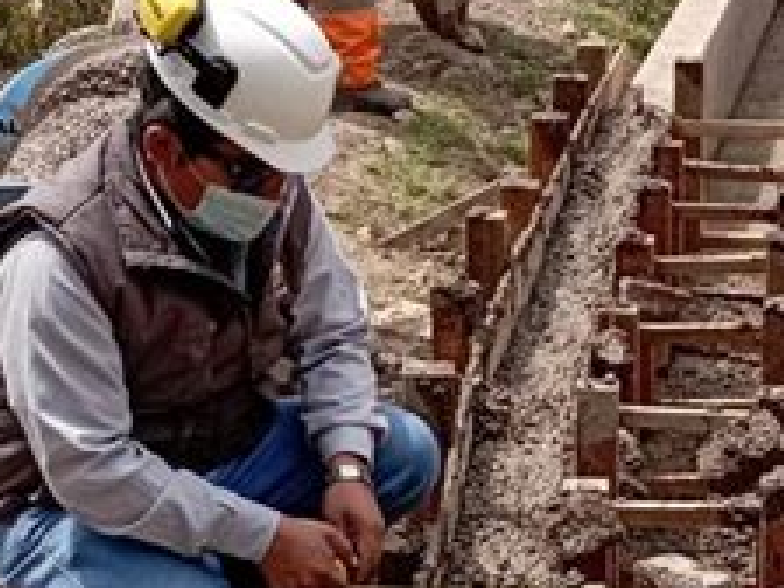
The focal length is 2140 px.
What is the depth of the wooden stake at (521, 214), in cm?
547.7
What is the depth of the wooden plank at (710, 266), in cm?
573.8
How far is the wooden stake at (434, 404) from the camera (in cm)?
439.8
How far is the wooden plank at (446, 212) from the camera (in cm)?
660.7
